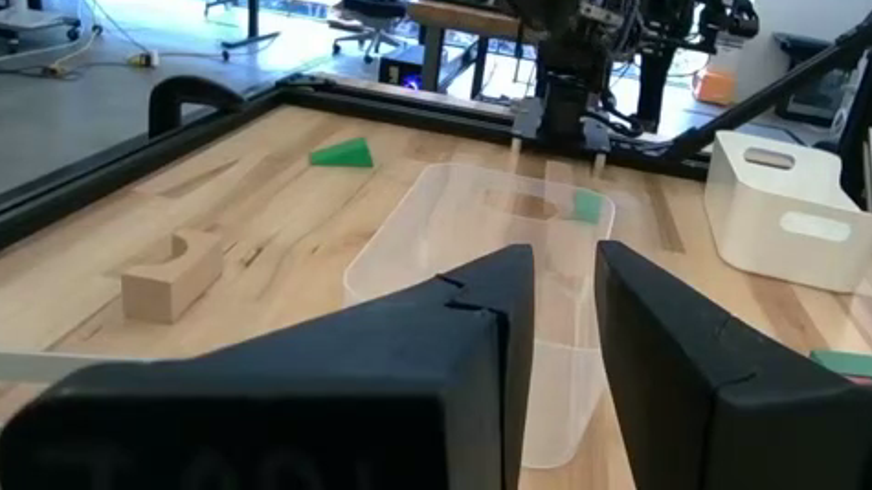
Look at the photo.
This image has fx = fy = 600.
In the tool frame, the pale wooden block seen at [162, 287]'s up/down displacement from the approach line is 13 cm down.
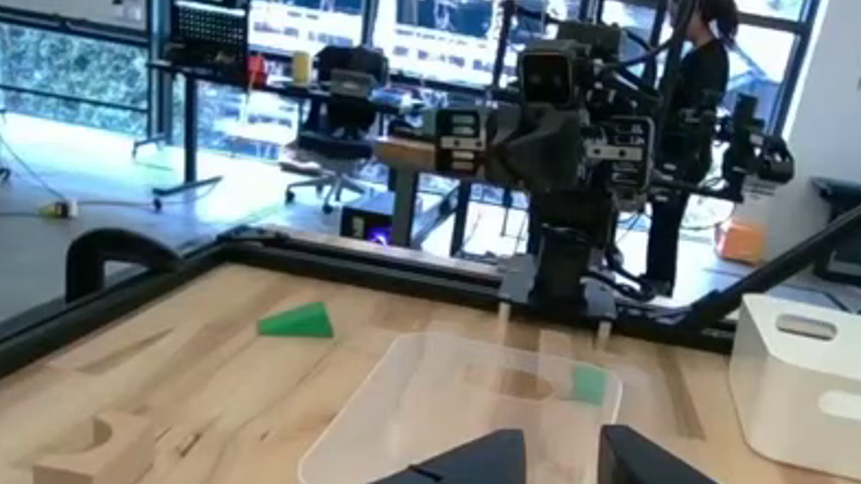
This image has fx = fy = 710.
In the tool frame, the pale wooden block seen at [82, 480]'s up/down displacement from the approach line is 13 cm down.
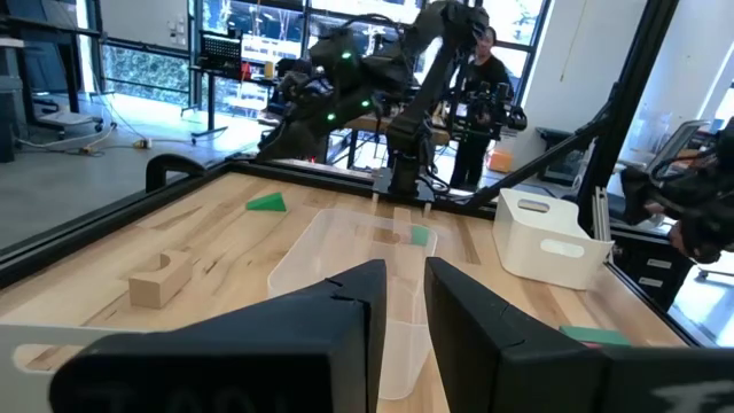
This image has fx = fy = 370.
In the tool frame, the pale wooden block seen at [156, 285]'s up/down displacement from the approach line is 13 cm down.
